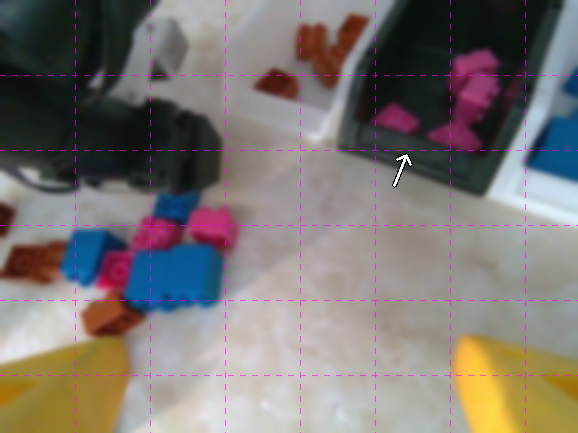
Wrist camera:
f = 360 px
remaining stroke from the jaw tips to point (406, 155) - 20.3 centimetres.
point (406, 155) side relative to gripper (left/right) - Right.
